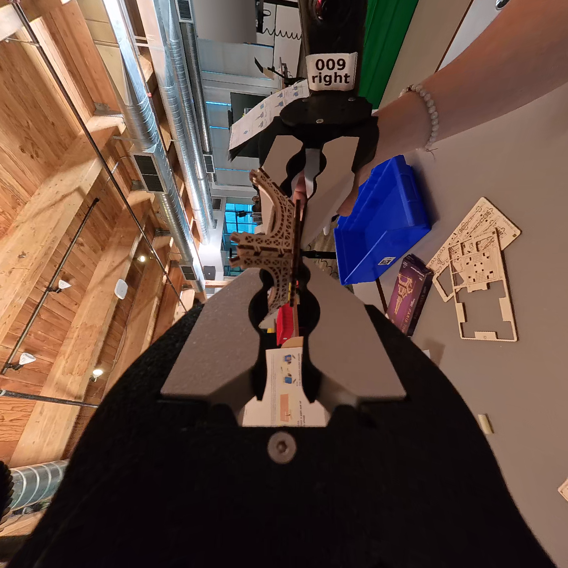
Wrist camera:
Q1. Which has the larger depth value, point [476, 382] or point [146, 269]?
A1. point [146, 269]

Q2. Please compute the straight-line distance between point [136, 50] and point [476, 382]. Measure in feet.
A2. 15.7ft

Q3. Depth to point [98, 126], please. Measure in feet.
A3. 10.7ft

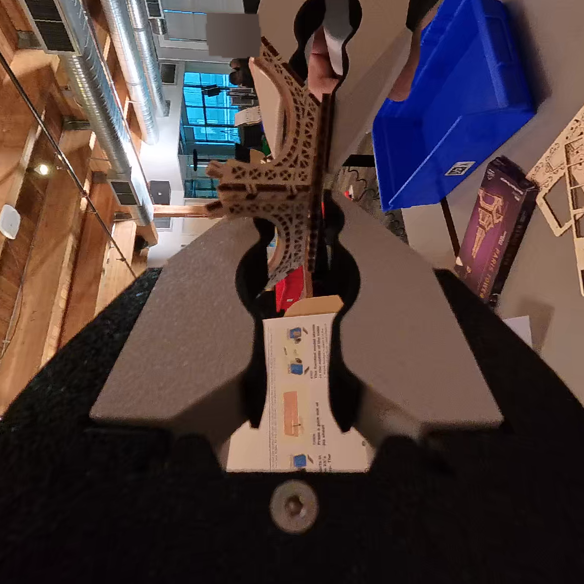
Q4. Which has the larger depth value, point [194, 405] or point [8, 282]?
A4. point [8, 282]

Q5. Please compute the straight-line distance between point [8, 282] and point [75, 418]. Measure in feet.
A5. 16.2ft

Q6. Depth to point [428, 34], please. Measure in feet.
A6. 1.8ft

